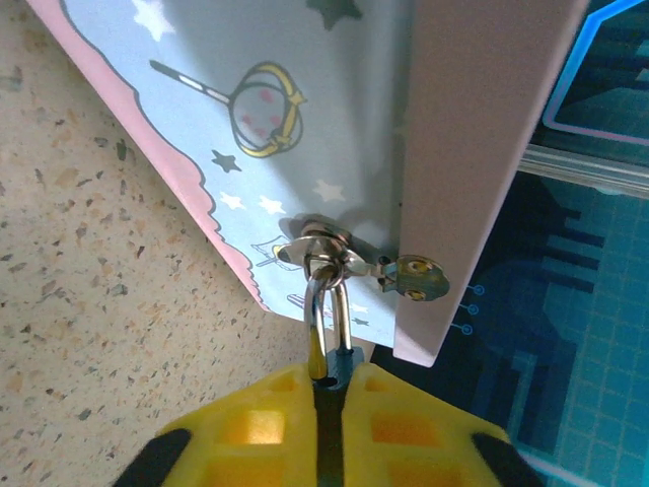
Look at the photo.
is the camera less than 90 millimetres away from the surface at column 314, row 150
Yes.
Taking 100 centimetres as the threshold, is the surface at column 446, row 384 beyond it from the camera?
No.
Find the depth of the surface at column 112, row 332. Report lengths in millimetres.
About 110 millimetres.
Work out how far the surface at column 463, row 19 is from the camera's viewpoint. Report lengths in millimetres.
About 38 millimetres.
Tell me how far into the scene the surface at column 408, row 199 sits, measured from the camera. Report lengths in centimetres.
About 6.5 centimetres.
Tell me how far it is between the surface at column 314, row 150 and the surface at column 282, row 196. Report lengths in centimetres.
About 1.8 centimetres.
